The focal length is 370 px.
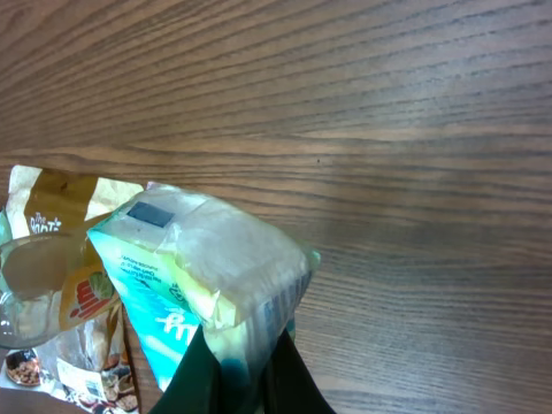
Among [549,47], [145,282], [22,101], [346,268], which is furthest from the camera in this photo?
[22,101]

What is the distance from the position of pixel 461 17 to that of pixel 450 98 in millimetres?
39

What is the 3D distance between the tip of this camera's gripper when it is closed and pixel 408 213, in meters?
0.149

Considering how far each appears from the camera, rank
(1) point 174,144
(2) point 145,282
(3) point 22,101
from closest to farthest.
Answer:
1. (2) point 145,282
2. (1) point 174,144
3. (3) point 22,101

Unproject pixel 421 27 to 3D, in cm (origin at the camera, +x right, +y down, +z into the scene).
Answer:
(7.5, -9.3, 19.5)

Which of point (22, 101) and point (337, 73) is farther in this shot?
point (22, 101)

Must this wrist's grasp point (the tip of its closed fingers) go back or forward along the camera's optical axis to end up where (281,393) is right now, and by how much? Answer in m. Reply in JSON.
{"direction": "back", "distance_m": 0.033}

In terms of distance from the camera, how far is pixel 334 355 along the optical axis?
25.2 centimetres

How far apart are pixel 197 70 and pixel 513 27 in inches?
7.09

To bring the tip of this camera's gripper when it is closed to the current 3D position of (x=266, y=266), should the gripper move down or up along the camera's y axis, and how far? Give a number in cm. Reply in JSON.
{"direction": "up", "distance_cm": 2.2}

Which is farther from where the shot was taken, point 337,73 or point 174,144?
point 174,144

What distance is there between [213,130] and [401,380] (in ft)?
0.663

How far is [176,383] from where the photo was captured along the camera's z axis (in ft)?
0.207

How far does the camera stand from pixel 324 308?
0.248m

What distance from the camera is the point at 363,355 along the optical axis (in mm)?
243

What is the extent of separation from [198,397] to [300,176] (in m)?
0.186

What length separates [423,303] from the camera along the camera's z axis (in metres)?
0.222

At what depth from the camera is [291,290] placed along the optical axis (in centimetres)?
8.2

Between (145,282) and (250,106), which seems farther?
(250,106)

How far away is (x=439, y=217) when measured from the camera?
0.690 ft

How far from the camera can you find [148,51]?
0.262 m

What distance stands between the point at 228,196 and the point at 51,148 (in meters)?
0.185

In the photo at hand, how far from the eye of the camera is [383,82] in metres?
0.208

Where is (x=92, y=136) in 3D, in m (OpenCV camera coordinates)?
(-0.152, -0.059, 0.299)

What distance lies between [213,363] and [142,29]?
261 millimetres

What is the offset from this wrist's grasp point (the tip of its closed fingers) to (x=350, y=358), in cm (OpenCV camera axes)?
(5.4, 6.5, 15.2)

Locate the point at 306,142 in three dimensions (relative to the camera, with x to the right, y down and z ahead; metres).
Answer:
(0.018, -0.040, 0.231)
